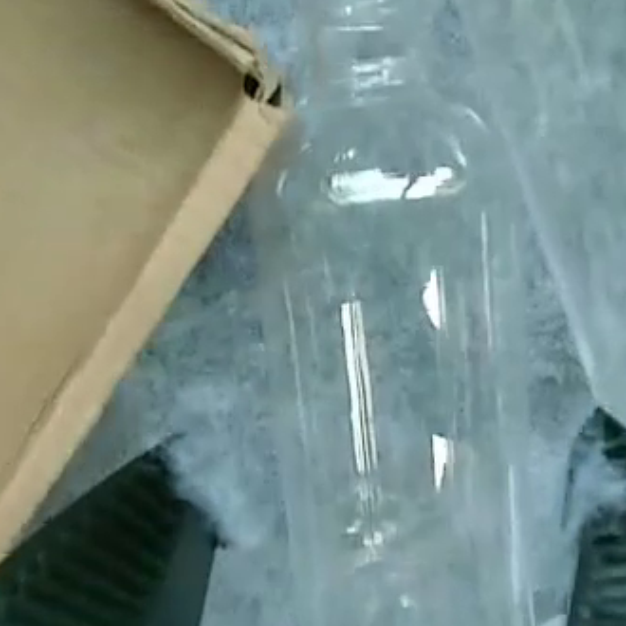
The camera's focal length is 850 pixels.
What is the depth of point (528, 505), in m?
0.177
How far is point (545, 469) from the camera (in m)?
0.175
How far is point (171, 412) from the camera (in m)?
0.173
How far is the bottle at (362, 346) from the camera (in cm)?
16.8
